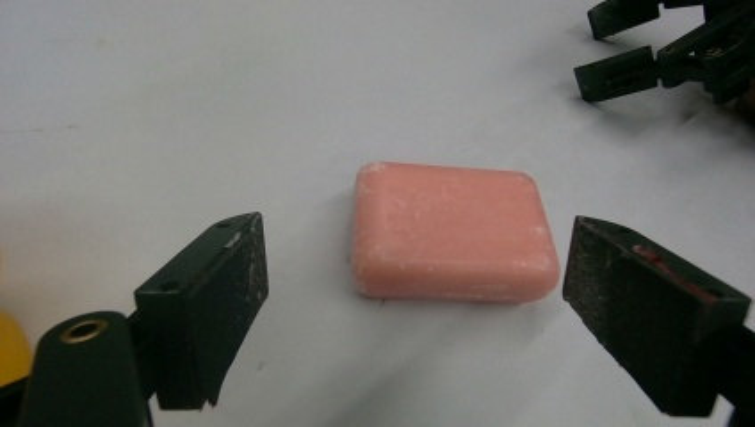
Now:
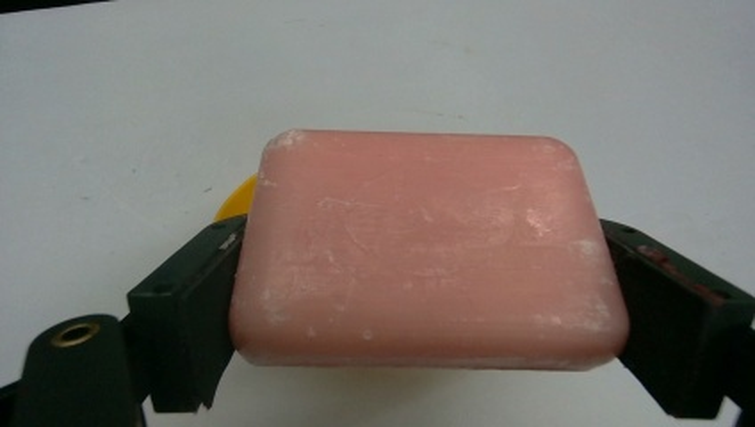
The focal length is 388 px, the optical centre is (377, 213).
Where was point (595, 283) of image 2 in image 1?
moved
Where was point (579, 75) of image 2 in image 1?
[251, 45]
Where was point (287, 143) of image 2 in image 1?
moved
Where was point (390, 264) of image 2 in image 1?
moved
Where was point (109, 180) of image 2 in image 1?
out of view
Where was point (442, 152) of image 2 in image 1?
moved
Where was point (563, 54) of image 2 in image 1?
[235, 25]
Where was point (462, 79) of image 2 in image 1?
[88, 77]
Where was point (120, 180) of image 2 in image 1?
out of view
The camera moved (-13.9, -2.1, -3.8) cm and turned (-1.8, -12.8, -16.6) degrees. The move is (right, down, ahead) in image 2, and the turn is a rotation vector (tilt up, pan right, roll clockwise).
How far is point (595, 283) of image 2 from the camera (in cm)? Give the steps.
Same point in image 1: it moved, so can't triangulate
Depth ≈ 7.4 cm
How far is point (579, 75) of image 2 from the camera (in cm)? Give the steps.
Same point in image 1: (251, 45)
Lens distortion: small
With the camera's turn undone = (251, 45) rotated by (1.8, 12.8, 16.6) degrees = (393, 20)
Parallax in x = 393 − 579 = -186 px
Pixels from centre = 393 − 377 = 16 px
Depth = (focal length × move right − pixels from centre × move ahead) / parallax = (388 × (-13.9) − 16 × (-3.8)) / (-186) = (-5393.2 − (-60.8)) / (-186) = -5332.4 / (-186) = 28.7 cm
